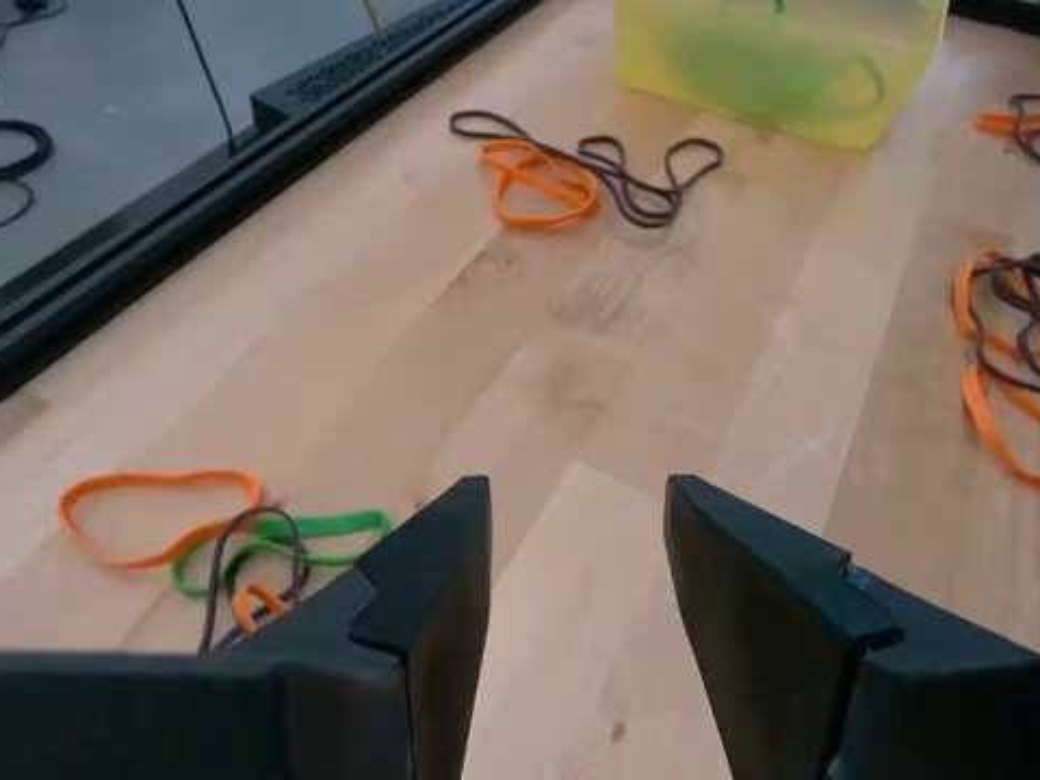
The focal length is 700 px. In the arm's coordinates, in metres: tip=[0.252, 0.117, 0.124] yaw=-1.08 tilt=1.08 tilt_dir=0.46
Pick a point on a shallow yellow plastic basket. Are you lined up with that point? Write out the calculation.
Shallow yellow plastic basket: at (804, 66)
Where the gripper would land, going straight down: (524, 758)
Offset right in the image ≈ 0.162 m
Offset up in the image ≈ 0.351 m
Image right, in the arm's axes = (cos(yaw), sin(yaw)) = (cos(-1.08), sin(-1.08)) = (0.471, -0.882)
Image up, in the arm's axes = (-sin(yaw), cos(yaw)) = (0.882, 0.471)
Move = offset right · image right + offset up · image up = 0.162 · (0.471, -0.882) + 0.351 · (0.882, 0.471) = (0.386, 0.022) m
New position = tip + move = (0.252, 0.117) + (0.386, 0.022) = (0.638, 0.139) m
Length of the move = √(0.386² + 0.022²) = 0.387 m
Lined up (within 0.02 m)? 0.387 ≥ 0.02, so no
